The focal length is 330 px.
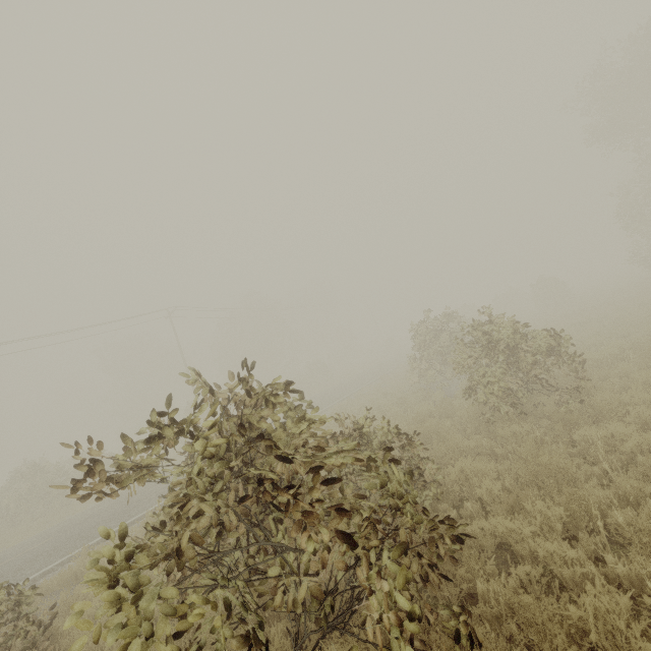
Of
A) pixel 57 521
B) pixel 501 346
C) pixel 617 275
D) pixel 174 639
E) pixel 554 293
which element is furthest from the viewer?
pixel 617 275

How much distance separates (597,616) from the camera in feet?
9.70

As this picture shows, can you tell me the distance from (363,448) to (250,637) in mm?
3509

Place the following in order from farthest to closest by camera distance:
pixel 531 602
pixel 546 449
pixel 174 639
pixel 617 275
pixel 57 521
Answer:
1. pixel 617 275
2. pixel 57 521
3. pixel 546 449
4. pixel 531 602
5. pixel 174 639

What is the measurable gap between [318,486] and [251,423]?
1079 millimetres

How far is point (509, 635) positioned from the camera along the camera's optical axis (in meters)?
3.49

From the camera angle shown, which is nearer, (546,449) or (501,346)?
(546,449)

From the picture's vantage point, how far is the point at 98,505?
1603cm

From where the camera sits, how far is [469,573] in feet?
13.7

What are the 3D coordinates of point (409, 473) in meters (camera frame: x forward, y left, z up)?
(3.74, -0.96, -1.70)

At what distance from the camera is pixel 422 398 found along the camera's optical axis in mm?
14141

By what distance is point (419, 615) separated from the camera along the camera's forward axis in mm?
3334

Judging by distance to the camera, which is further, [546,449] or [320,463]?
[546,449]

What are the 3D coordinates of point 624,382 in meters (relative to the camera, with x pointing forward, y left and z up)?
(8.45, -7.75, -1.49)

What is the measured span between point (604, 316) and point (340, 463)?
67.5ft

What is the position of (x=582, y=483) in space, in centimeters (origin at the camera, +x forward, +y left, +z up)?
(526, -415, -256)

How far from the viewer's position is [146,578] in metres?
2.72

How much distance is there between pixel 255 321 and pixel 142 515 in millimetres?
34713

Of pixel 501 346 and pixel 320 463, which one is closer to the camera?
pixel 320 463

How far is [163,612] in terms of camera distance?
2.58 meters
